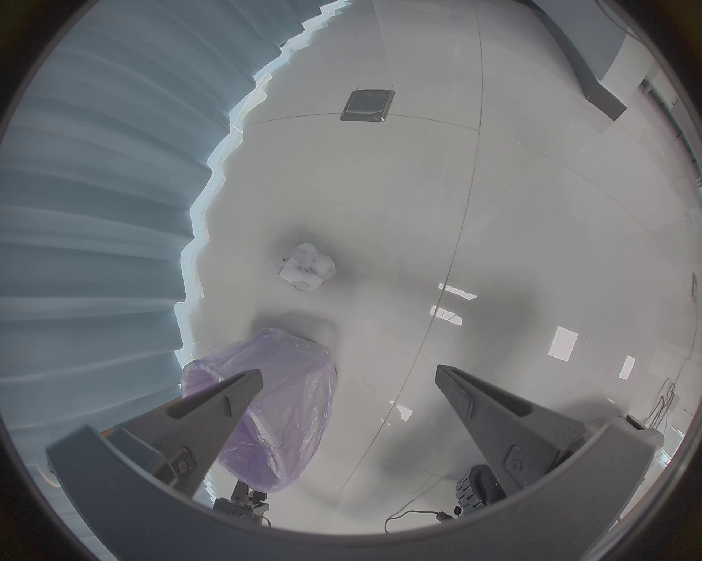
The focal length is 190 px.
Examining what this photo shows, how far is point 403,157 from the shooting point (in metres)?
0.35

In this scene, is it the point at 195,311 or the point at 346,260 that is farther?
the point at 195,311

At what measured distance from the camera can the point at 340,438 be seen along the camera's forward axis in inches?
15.69

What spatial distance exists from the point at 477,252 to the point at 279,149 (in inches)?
22.12

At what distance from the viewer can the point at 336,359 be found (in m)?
0.40

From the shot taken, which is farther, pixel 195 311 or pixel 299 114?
pixel 195 311

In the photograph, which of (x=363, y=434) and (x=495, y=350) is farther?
(x=363, y=434)

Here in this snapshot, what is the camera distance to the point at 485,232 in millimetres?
306

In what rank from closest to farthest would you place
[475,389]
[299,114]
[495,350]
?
[475,389] → [495,350] → [299,114]

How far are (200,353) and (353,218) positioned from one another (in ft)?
2.39

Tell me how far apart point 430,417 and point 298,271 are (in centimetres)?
41.2

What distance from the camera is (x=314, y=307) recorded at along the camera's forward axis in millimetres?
416

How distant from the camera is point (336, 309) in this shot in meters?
0.40

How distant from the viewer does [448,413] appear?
1.056 ft

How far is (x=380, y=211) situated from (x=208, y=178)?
59.0 cm

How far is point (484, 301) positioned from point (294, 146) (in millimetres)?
583

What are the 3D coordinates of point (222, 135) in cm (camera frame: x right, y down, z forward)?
(-44.4, -49.8, 47.1)

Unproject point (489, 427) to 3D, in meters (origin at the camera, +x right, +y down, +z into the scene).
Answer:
(0.051, 0.054, 0.048)

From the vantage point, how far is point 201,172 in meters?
0.46

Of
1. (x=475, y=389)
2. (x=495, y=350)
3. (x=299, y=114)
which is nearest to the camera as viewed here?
(x=475, y=389)

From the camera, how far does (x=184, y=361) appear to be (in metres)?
0.60

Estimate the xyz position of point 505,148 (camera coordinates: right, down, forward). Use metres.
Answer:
(0.332, -0.283, 0.280)

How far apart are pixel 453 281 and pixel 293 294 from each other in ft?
1.13
